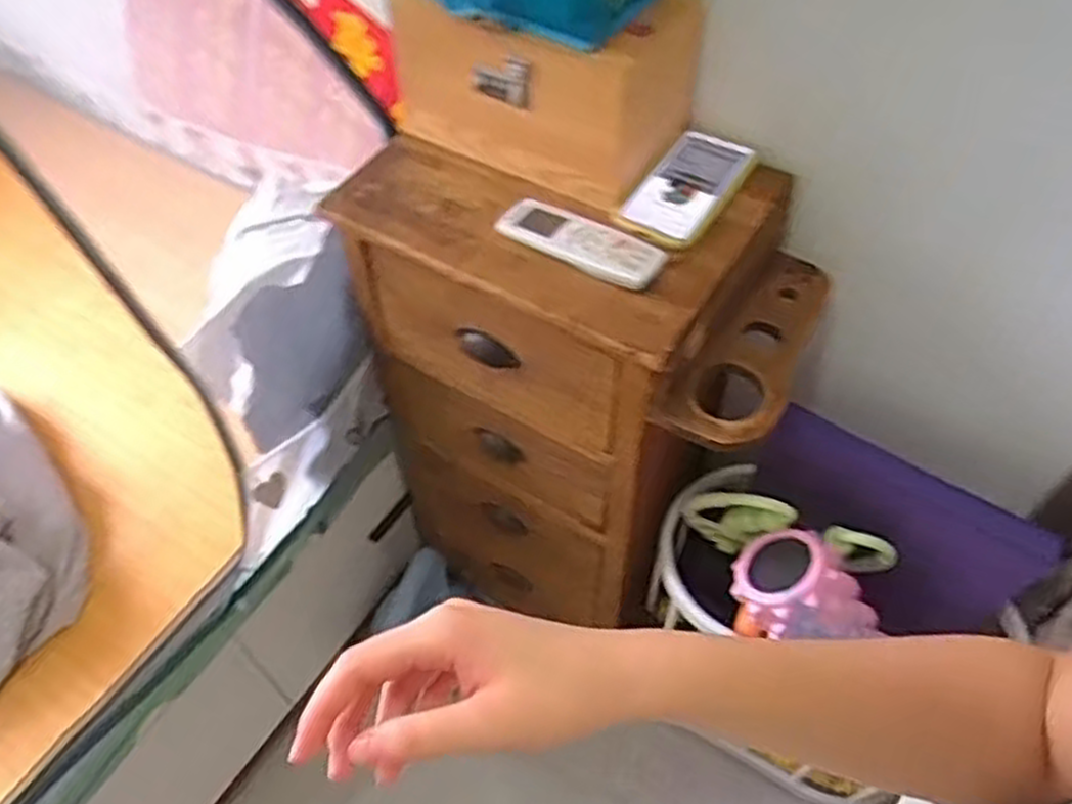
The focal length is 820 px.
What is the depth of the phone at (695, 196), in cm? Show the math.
Edges: (728, 140), (647, 237)
Actual size across the line of sight ≈ 12.4 cm
Size in the image = sqrt((728 - 647)^2 + (237 - 140)^2) = 126 px
Depth = focal length * actual size / size in the image = 820 * 12.4 / 126 = 80.7 cm
